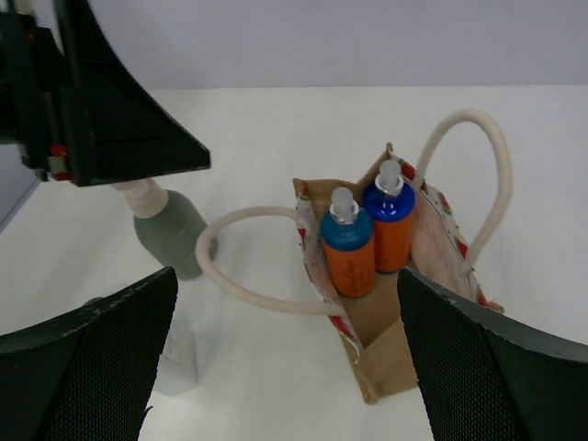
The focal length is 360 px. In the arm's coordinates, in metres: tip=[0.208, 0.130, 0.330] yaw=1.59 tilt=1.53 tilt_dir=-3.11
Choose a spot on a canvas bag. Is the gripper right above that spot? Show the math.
Canvas bag: at (368, 323)
Going straight down, the gripper lands at: (345, 413)
Gap right in the picture ≈ 0.038 m
Gap up in the picture ≈ 0.098 m
Picture right, in the arm's axes = (cos(yaw), sin(yaw)) = (cos(1.59), sin(1.59)) = (-0.019, 1.000)
Picture up, in the arm's axes = (-sin(yaw), cos(yaw)) = (-1.000, -0.019)
Move = gap right * picture right + gap up * picture up = 0.038 * (-0.019, 1.000) + 0.098 * (-1.000, -0.019) = (-0.099, 0.036) m
New position = tip + move = (0.208, 0.130) + (-0.099, 0.036) = (0.109, 0.166) m
Length of the move = sqrt((-0.099)^2 + 0.036^2) = 0.105 m
Lined up (within 0.02 m)? 0.105 >= 0.02, so no
